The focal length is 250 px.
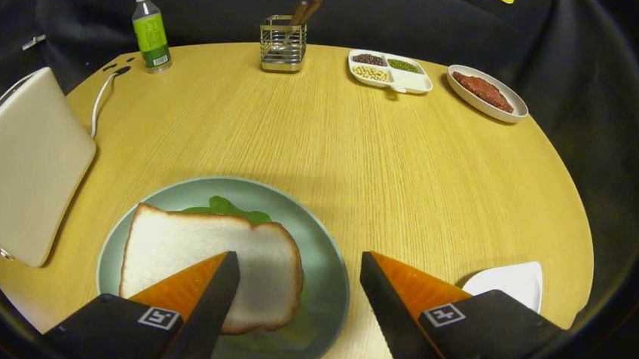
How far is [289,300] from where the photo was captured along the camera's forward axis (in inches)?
5.57

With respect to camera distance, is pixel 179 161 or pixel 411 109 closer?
pixel 179 161

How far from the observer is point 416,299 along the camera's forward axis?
9.2 centimetres

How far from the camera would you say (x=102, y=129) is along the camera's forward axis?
268 mm

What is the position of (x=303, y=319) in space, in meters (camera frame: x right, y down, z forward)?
(-0.010, 0.116, 0.151)

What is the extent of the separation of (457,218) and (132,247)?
0.296m

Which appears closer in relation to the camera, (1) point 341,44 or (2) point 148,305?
(2) point 148,305

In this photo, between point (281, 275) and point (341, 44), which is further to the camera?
point (341, 44)

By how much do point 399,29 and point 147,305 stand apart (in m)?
0.685

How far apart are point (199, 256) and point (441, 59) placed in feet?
2.350

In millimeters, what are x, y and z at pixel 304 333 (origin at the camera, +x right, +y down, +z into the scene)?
(-8, 126, 142)

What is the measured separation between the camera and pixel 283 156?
0.880 feet

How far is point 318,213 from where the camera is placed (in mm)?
226

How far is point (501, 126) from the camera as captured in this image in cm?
34.9

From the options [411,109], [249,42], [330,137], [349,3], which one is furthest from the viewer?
[249,42]

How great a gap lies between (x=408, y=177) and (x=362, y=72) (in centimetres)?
23.6

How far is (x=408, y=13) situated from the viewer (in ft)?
1.421

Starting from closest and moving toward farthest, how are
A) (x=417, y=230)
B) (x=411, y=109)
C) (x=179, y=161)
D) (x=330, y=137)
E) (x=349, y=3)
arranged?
(x=417, y=230) < (x=179, y=161) < (x=330, y=137) < (x=411, y=109) < (x=349, y=3)

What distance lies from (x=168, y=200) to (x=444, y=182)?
0.940 feet

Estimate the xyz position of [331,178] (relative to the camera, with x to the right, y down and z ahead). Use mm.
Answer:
(13, -1, 254)

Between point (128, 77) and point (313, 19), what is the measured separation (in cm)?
45.7

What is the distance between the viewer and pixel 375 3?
419 mm

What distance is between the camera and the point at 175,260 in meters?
0.141
